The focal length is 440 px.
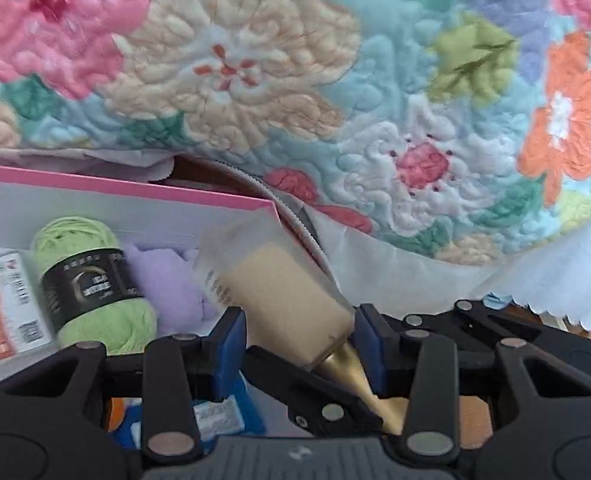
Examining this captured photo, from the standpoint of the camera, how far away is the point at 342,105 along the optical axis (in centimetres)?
27.5

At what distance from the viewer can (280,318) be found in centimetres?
15.7

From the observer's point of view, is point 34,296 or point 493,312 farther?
point 34,296

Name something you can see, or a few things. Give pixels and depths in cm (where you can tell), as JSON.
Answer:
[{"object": "orange-and-white packet", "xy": [3, 310], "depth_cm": 27.0}, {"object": "green yarn ball", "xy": [86, 279], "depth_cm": 28.3}, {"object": "gold cap", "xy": [353, 368]}, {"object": "frosted bottle", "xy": [270, 285], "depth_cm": 15.9}, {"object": "quilted floral bedspread", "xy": [293, 25], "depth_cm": 22.8}, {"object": "lilac cloth", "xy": [164, 279], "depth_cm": 35.3}]

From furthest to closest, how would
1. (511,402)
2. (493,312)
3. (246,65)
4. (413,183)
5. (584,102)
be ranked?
(584,102), (413,183), (246,65), (493,312), (511,402)

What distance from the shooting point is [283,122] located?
29.5 centimetres

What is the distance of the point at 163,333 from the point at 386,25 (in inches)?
11.01

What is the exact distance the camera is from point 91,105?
278 mm

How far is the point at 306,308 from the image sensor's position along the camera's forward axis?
15.8 centimetres

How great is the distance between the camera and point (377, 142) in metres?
0.307

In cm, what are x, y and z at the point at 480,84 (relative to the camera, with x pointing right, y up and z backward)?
(12.3, 10.2, -26.1)

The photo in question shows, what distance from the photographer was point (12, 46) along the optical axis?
9.43 inches

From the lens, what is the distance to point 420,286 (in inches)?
16.85

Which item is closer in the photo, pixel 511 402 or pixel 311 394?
pixel 511 402

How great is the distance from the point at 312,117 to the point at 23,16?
0.216m

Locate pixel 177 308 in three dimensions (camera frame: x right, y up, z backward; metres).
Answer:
(-0.097, -0.057, -0.350)

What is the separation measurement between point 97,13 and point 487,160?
11.37 inches

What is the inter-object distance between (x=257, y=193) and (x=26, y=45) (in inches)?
8.81
